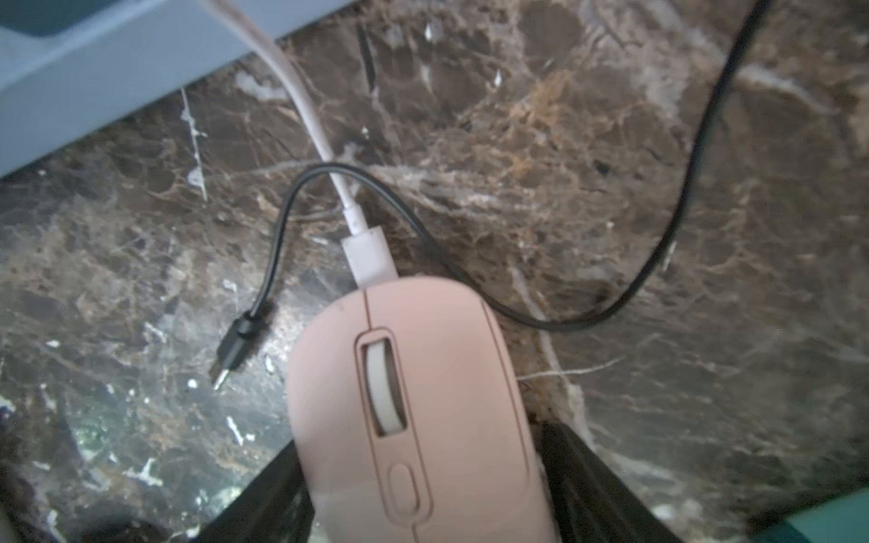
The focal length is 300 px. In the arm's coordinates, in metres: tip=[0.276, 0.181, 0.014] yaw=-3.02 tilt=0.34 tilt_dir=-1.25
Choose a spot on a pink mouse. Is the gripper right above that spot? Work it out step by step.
Pink mouse: at (413, 414)
Going straight down, the gripper lands at: (434, 442)
Offset right in the image ≈ -0.003 m
Offset up in the image ≈ 0.023 m
Image right, in the arm's axes = (cos(yaw), sin(yaw)) = (cos(-3.02), sin(-3.02)) = (-0.993, -0.121)
Image up, in the arm's axes = (-sin(yaw), cos(yaw)) = (0.121, -0.993)
Move = offset right · image right + offset up · image up = -0.003 · (-0.993, -0.121) + 0.023 · (0.121, -0.993) = (0.006, -0.022) m
Target = tip + move = (0.276, 0.181) + (0.006, -0.022) = (0.282, 0.159) m
Distance to move = √(0.006² + (-0.022)²) = 0.023 m
Lined up (within 0.02 m)? 0.023 ≥ 0.02, so no
